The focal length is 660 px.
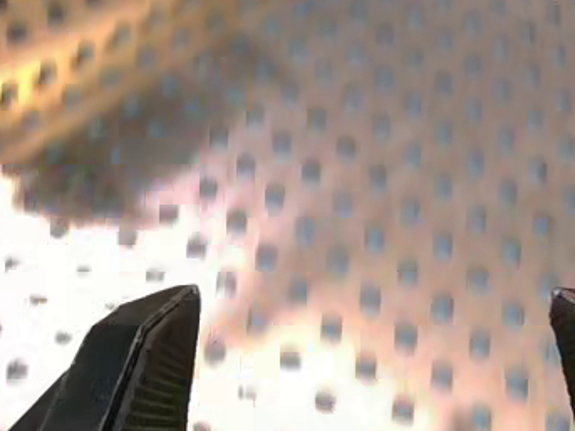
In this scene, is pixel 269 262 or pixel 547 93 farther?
pixel 547 93

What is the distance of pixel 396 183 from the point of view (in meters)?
0.221

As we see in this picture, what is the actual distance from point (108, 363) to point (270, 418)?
113 mm

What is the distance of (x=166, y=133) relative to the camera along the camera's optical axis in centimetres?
22.6

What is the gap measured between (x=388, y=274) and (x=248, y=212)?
0.048 meters

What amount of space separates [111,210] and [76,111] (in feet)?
0.135

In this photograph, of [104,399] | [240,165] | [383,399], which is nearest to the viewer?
[104,399]

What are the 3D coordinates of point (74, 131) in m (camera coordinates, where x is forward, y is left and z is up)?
(0.223, 0.071, 0.028)

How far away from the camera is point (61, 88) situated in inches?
9.12

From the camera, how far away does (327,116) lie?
0.235m

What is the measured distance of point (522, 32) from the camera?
0.859 feet

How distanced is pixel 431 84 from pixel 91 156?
0.123 m

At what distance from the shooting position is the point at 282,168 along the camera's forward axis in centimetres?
22.2

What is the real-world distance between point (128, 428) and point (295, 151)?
16.4 centimetres

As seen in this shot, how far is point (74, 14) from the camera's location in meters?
0.241

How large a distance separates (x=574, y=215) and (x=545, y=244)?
0.63 inches

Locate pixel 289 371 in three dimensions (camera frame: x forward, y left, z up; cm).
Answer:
(18.7, 0.0, -4.4)

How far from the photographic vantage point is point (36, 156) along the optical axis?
217mm

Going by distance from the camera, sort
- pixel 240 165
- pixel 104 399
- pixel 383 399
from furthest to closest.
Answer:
pixel 240 165 > pixel 383 399 > pixel 104 399

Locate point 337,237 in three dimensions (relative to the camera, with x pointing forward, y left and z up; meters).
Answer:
(0.210, -0.016, -0.007)

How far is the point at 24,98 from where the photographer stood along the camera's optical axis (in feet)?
0.749

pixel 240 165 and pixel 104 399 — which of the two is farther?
pixel 240 165

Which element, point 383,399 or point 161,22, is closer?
point 383,399
